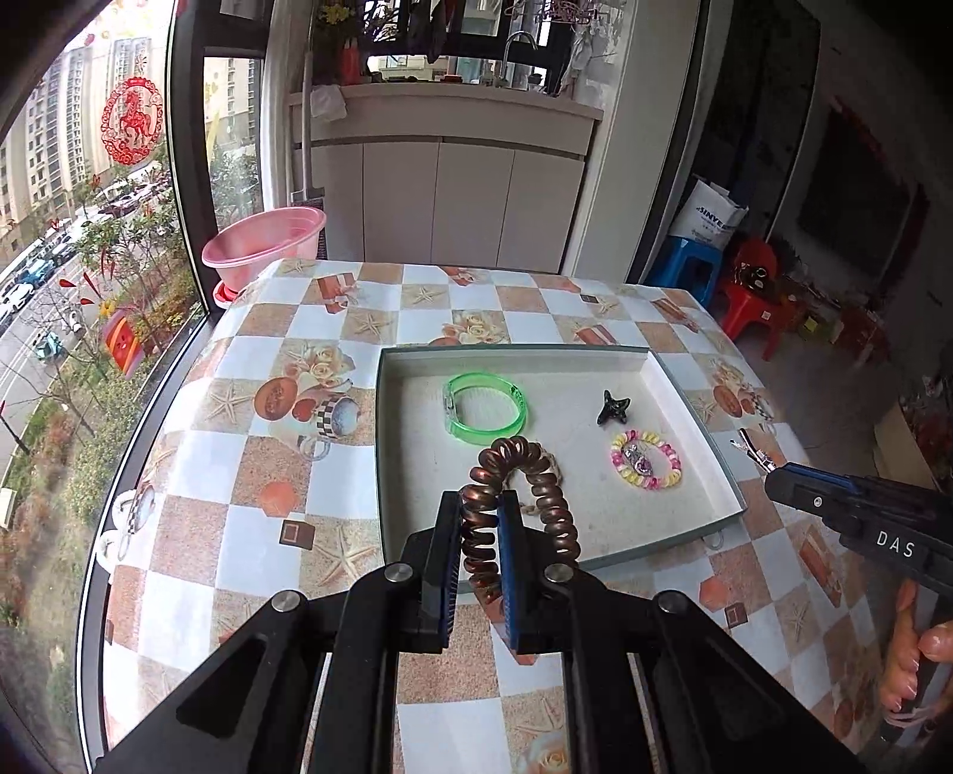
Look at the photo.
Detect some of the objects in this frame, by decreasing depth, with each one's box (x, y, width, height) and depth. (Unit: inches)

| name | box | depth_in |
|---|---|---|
| blue plastic stool | [646, 236, 76, 71] | 58.2 |
| red plastic chair | [716, 238, 71, 122] | 55.9 |
| white shopping bag | [669, 179, 79, 71] | 48.1 |
| pink plastic basin | [201, 207, 125, 85] | 36.0 |
| shallow white box | [376, 345, 370, 224] | 13.9 |
| green bracelet | [444, 372, 83, 74] | 13.1 |
| black star-shaped object | [597, 390, 34, 36] | 13.0 |
| colorful beaded bracelet | [611, 430, 71, 59] | 11.9 |

